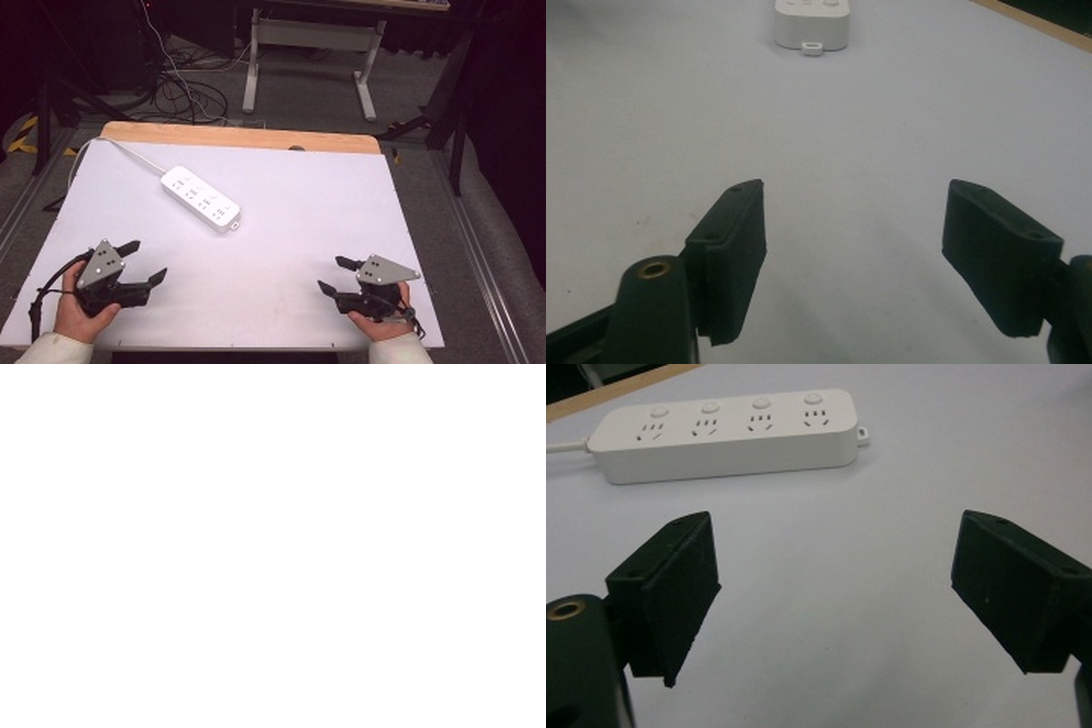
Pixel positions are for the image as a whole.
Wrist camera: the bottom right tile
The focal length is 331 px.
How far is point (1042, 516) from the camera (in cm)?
21.5
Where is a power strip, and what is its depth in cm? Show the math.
Location: (727, 436)
Opposite edges: (585, 448), (858, 426)
Size in the image = sqrt((858 - 585)^2 + (448 - 426)^2) = 274 px
True size ≈ 20.0 cm
Depth = focal length * true size / size in the image = 331 * 20.0 / 274 = 24.2 cm
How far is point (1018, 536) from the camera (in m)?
0.086
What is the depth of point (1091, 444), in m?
0.260
